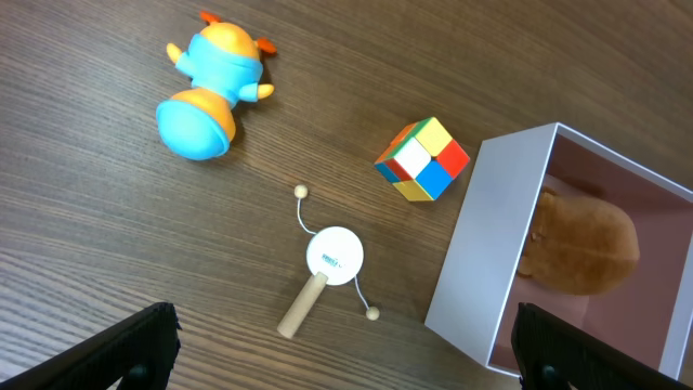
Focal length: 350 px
Which direction word would mislead someone about where the short wooden handle is relative to the brown plush, right or left?
(A) left
(B) right

B

If a vertical line is drawn on the image halfway between the brown plush and the short wooden handle, is the short wooden handle to its right or left?
(A) right
(B) left

B

